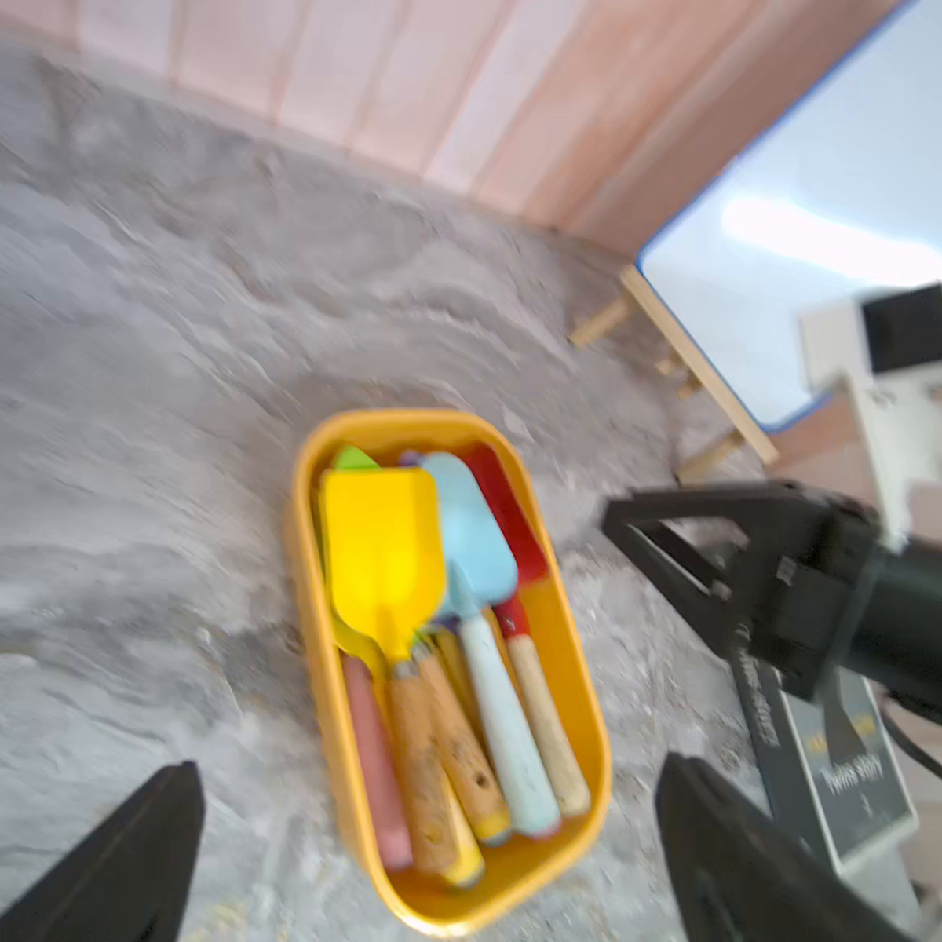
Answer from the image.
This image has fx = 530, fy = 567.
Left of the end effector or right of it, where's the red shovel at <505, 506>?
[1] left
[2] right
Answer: [2]
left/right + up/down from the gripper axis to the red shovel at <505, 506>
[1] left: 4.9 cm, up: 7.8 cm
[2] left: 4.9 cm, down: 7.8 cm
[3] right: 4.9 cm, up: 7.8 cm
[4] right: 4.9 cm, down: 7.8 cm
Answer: [4]
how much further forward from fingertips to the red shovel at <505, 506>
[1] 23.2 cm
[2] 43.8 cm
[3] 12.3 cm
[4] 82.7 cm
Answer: [1]
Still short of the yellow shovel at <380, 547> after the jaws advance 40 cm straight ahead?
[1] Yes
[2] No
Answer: [2]
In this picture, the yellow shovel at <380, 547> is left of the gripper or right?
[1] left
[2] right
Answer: [1]
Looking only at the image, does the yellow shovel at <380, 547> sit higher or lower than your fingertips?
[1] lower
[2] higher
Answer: [2]
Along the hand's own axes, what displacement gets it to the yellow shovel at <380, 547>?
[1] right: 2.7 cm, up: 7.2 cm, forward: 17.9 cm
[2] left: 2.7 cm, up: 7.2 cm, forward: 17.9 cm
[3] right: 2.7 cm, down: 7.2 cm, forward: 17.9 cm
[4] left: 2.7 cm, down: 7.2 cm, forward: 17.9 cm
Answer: [4]
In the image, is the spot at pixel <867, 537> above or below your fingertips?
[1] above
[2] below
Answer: [1]
